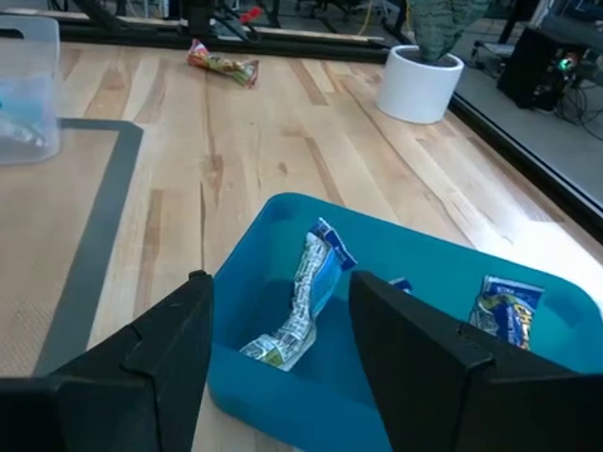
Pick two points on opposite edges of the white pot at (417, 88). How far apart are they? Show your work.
Physical span ~ 8.9 cm
Opposite edges: (383, 76), (452, 93)
Span in pixels = sqrt((452 - 383)**2 + (93 - 76)**2) = 71 px
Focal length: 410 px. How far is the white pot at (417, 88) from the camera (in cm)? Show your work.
Depth = focal length * physical span / span in pixels = 410 * 8.9 / 71 = 51.4 cm
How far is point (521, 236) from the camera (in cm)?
36.6
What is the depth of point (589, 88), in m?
3.122
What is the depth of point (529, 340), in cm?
20.9
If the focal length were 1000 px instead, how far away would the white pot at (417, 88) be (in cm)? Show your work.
Depth = focal length * physical span / span in pixels = 1000 * 8.9 / 71 = 125.4 cm
